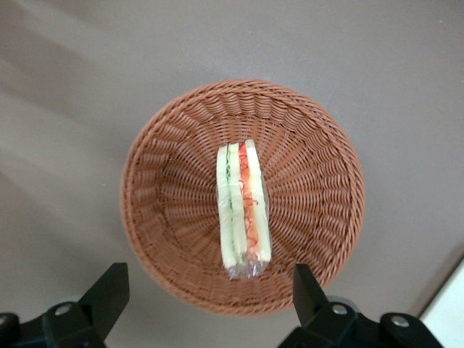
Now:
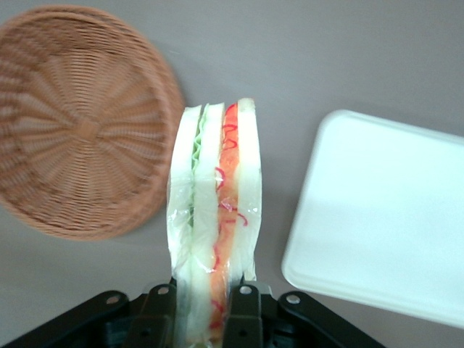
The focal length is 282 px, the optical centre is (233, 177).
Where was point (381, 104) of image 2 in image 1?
out of view
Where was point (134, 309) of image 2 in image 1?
on the gripper
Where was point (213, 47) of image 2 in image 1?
[388, 150]
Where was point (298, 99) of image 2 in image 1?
[452, 220]
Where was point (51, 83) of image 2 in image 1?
[216, 141]
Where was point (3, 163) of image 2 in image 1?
[145, 211]
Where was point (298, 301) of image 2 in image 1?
on the gripper
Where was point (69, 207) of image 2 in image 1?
[196, 268]
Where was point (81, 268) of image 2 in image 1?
[180, 322]
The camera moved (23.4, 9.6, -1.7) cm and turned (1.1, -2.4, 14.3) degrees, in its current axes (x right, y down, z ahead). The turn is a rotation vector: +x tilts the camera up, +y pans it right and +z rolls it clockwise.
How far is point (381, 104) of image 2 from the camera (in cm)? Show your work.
In image 1: out of view, so can't triangulate
Estimated depth ≈ 38.4 cm
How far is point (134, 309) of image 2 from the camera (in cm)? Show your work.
In image 1: it moves with the camera, so can't triangulate
Estimated depth ≈ 11.1 cm
